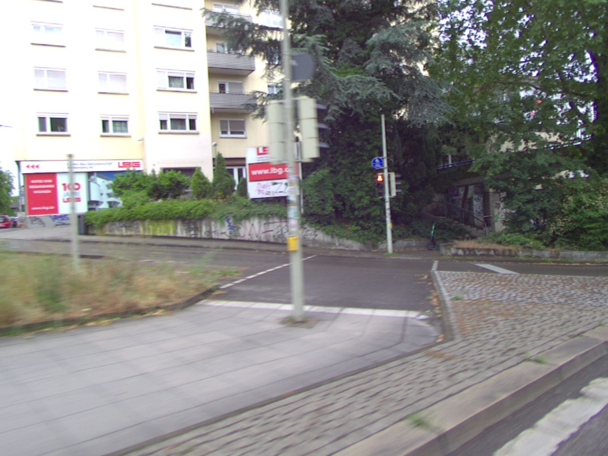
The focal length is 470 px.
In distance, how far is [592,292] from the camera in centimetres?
853

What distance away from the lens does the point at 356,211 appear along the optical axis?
19790mm

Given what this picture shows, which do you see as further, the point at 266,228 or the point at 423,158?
the point at 423,158

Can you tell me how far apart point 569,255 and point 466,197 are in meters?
13.1

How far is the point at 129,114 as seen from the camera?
3010 cm

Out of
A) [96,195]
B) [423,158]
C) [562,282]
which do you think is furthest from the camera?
[96,195]

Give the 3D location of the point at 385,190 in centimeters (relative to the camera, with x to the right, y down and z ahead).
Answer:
(298, -136, 1757)

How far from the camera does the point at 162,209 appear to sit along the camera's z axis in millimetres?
21252

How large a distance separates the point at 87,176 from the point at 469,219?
24595mm

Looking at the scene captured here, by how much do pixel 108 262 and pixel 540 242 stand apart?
1541 centimetres

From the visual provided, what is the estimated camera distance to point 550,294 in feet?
26.7

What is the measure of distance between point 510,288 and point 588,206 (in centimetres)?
1115

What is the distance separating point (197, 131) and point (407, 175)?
15303mm

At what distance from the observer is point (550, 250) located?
695 inches

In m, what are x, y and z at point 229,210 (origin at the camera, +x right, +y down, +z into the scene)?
(-3.26, -0.76, 20.33)

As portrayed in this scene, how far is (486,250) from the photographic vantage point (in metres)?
17.4

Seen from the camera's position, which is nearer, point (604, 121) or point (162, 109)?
point (604, 121)

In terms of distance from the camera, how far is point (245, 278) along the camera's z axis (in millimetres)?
10264

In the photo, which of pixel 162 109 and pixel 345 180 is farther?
pixel 162 109

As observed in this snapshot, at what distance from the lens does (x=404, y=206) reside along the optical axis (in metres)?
22.3

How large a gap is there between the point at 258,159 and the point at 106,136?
1433 cm

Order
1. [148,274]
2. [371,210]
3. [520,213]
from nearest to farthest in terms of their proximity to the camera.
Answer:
[148,274] → [520,213] → [371,210]

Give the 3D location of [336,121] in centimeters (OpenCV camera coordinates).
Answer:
(125, -405, 1858)
